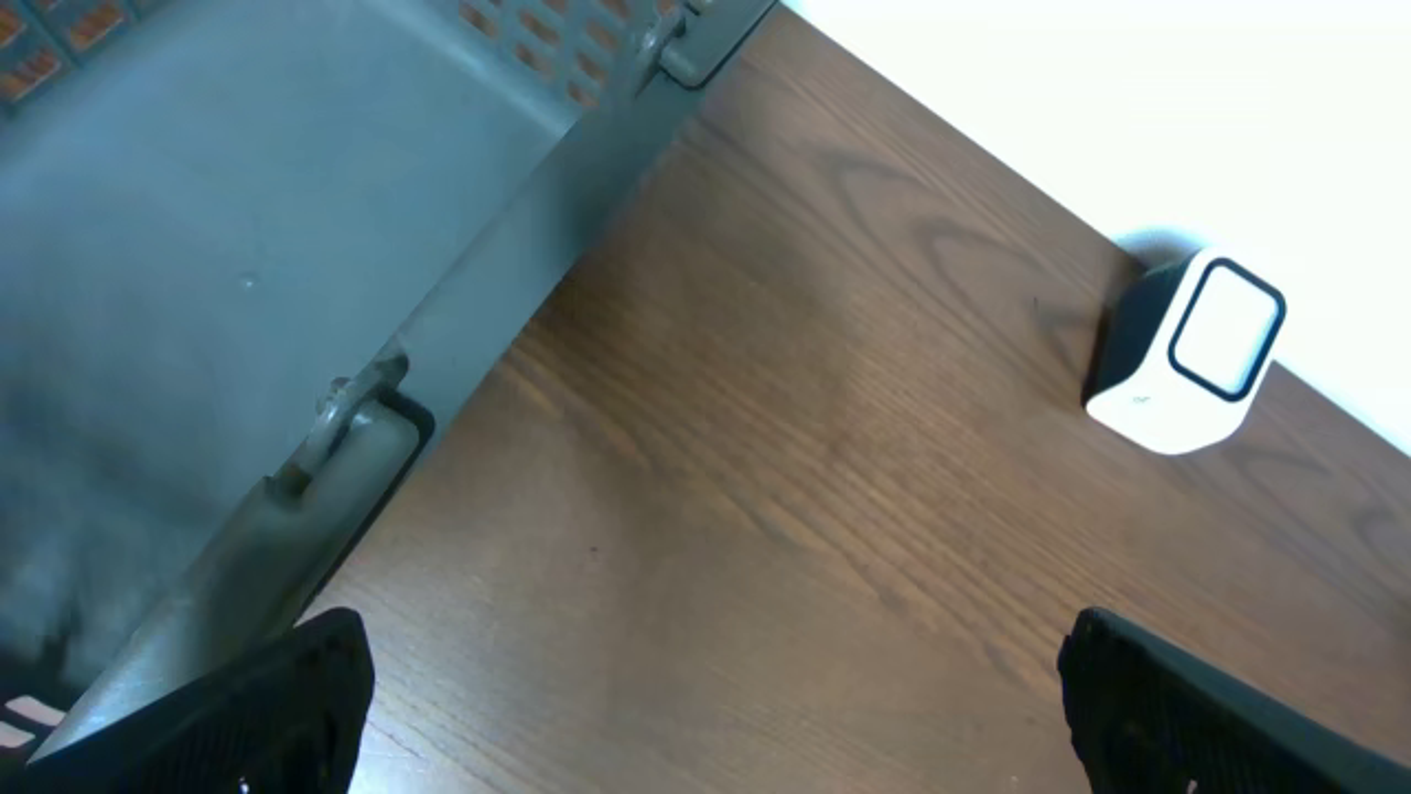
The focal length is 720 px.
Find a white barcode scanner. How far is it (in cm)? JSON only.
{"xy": [1198, 316], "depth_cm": 47.1}
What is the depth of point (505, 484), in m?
0.39
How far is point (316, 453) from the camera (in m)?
0.11
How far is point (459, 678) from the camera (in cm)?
35.7
